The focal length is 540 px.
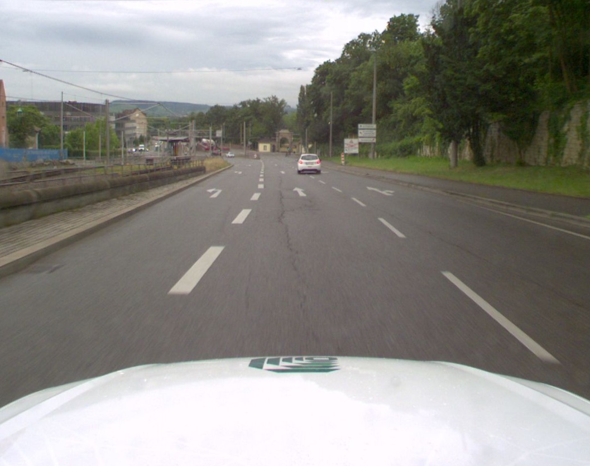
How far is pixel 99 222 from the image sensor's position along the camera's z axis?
11123mm

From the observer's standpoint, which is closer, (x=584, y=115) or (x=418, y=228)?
(x=418, y=228)

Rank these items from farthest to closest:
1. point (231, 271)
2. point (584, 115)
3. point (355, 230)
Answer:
point (584, 115) > point (355, 230) > point (231, 271)

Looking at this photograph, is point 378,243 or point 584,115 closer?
point 378,243

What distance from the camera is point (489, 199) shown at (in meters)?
15.6

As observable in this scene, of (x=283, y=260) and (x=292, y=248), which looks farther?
(x=292, y=248)

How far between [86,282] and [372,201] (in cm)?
1116

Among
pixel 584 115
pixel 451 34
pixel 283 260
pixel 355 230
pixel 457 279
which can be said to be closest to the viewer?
pixel 457 279

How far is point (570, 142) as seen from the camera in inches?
964

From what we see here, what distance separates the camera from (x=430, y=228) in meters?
10.7

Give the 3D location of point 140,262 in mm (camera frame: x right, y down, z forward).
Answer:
(-2143, 373, 7611)

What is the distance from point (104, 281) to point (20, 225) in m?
4.85

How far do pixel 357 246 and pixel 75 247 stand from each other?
4.53m

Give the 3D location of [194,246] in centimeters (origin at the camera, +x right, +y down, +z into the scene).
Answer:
(-163, 18, 884)

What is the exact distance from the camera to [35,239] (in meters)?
8.82

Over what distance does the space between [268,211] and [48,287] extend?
25.9 feet

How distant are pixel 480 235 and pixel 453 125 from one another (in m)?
21.5

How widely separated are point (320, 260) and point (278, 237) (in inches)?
82.5

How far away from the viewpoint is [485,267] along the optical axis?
7.19 metres

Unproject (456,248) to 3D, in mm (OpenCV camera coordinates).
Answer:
(2501, 196, 8559)

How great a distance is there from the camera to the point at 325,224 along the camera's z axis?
11274 millimetres

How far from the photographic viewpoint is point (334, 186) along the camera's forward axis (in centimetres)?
2303

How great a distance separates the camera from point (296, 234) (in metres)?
10.2
